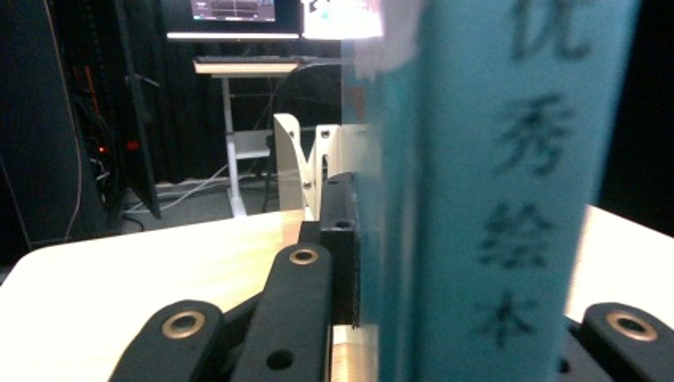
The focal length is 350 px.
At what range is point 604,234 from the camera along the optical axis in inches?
19.11

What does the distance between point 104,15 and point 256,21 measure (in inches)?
24.08

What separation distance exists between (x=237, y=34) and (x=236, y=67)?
32.0 cm

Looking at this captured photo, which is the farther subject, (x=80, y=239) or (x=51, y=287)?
(x=80, y=239)

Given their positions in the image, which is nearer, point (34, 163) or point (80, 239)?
point (34, 163)

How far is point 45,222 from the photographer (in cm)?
120.5

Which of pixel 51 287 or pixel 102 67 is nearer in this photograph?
pixel 51 287

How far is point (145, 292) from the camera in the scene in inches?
13.78

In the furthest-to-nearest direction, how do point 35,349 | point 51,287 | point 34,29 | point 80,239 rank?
point 80,239
point 34,29
point 51,287
point 35,349

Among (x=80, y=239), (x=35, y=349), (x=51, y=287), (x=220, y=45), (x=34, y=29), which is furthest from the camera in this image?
(x=220, y=45)

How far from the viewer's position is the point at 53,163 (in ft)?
3.77

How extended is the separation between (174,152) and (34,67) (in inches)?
35.33

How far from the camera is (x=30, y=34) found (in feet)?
3.27

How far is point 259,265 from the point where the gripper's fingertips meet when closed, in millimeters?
309

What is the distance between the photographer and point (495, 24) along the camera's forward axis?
0.03 meters

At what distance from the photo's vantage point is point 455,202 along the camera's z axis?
39 millimetres

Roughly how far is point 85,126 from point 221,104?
64.2 cm

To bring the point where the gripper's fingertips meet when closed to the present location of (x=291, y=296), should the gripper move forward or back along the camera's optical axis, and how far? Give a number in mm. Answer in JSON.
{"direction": "back", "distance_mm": 46}

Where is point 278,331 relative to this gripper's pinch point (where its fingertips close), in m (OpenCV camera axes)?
(-0.020, 0.017, -0.055)

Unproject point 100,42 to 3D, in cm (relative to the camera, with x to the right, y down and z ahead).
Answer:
(-104.1, -65.7, 150.8)

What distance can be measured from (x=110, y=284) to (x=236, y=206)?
146.9 centimetres

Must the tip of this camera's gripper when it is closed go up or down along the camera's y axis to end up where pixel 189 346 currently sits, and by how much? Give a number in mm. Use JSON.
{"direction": "down", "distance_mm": 19}

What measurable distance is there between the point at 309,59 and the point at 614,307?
1560mm

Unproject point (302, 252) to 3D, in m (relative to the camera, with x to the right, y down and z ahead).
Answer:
(-0.008, 0.015, 0.083)

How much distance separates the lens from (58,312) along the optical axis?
0.32 meters

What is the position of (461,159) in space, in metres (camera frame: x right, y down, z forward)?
(0.014, -0.003, 0.038)

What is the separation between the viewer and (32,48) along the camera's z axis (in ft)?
3.31
